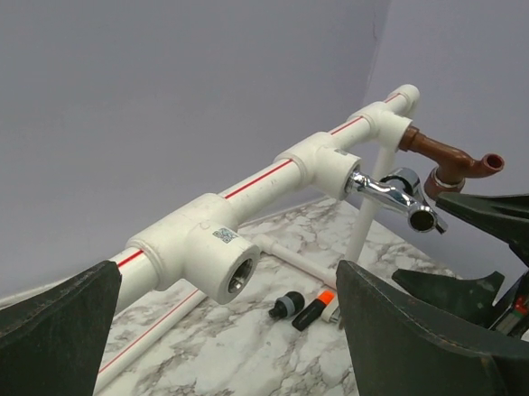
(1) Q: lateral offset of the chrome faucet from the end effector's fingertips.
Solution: Measured left/right from the fingertips, the chrome faucet sits 12.3 centimeters right.
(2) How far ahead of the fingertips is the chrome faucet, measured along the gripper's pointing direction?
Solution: The axial distance from the jaws to the chrome faucet is 12.2 centimeters.
